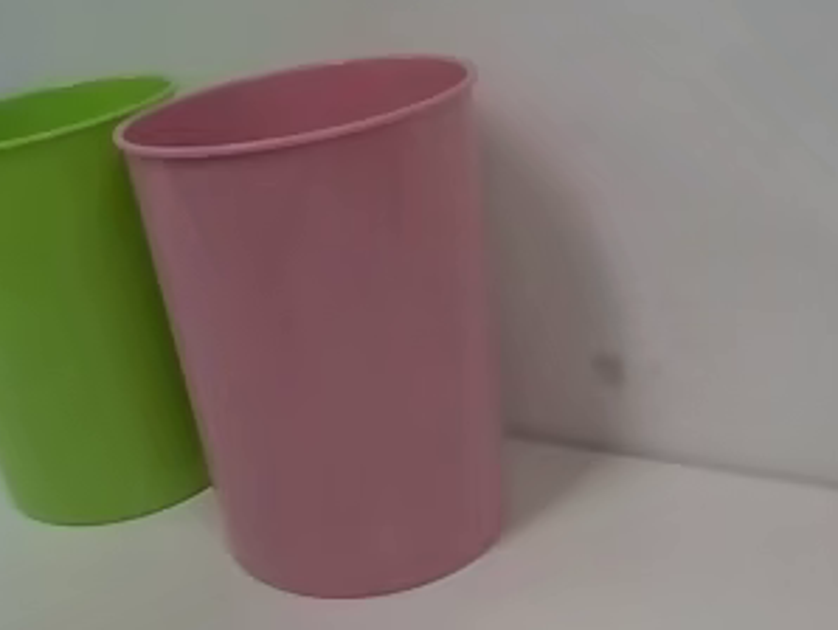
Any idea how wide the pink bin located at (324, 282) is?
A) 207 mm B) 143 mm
B) 143 mm
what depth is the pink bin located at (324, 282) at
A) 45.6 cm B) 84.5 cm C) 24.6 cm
A) 45.6 cm
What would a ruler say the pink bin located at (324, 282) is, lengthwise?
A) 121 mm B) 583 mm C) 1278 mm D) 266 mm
D) 266 mm
